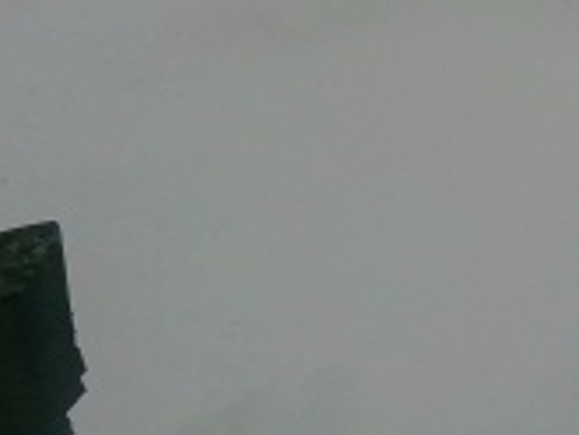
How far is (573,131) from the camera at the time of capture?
0.757ft

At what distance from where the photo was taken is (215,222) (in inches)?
8.58

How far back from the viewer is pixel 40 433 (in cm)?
8.3

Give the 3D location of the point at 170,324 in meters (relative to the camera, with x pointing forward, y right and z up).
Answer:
(0.191, -0.029, -0.026)

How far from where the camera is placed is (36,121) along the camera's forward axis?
0.881 feet

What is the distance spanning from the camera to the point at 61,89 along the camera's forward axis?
11.15 inches

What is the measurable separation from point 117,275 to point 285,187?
54 millimetres

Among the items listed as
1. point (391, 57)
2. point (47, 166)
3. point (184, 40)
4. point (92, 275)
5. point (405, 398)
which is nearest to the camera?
point (405, 398)

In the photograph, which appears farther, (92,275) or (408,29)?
(408,29)

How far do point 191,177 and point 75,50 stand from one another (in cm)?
10.0

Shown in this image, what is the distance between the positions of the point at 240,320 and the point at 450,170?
0.079 meters

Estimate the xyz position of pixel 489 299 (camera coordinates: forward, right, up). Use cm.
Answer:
(18.4, 5.0, -2.0)

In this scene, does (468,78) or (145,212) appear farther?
(468,78)

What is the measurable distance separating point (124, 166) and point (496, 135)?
0.116m

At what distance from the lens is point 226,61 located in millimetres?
286

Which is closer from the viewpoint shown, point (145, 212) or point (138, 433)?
point (138, 433)

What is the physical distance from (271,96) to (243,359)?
113mm

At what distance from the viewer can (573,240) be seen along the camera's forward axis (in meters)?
0.195

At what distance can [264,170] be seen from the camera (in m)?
0.233

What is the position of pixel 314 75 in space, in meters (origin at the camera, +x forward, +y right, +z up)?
(0.272, 0.009, 0.050)

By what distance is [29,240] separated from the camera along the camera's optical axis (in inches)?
3.36

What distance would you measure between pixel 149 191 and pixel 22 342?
0.155 meters

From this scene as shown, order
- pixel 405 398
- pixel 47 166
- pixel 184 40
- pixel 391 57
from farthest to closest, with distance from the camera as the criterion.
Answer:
pixel 184 40, pixel 391 57, pixel 47 166, pixel 405 398
